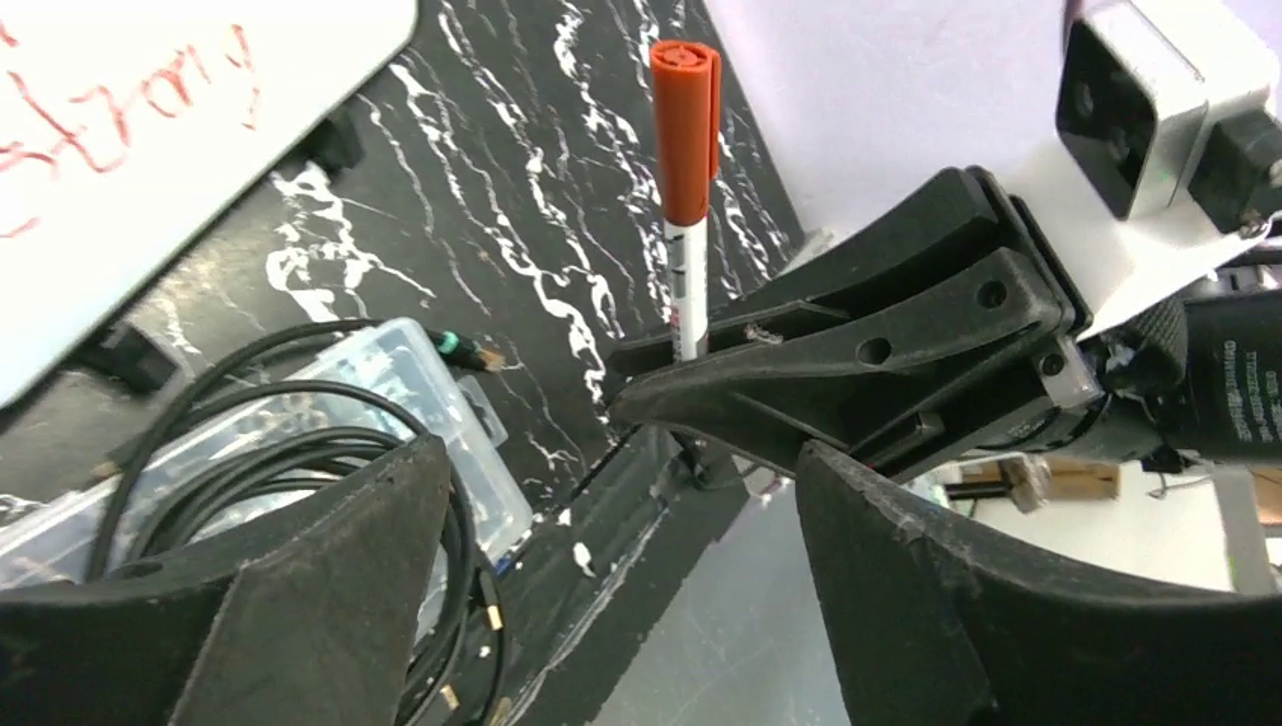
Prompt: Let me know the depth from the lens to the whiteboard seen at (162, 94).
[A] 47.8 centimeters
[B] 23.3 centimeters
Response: B

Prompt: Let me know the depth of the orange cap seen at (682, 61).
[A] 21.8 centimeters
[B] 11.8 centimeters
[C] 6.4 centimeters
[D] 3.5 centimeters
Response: B

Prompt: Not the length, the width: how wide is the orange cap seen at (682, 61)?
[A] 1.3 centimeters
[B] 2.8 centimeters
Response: A

